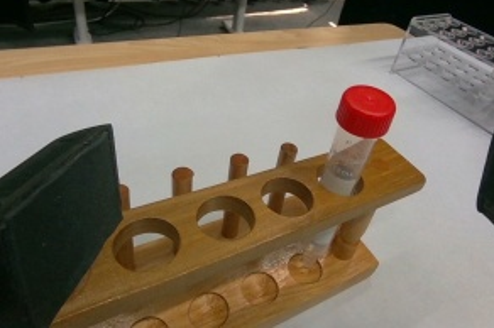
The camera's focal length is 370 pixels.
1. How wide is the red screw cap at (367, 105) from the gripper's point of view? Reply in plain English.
To fit around the red screw cap at (367, 105), the fingers should spread 0.020 meters.
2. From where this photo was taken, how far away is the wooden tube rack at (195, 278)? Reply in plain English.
In this image, the depth of the wooden tube rack at (195, 278) is roughly 0.127 meters.
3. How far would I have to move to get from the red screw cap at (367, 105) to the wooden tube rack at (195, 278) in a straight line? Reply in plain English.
The real-world distance between the red screw cap at (367, 105) and the wooden tube rack at (195, 278) is approximately 0.088 meters.
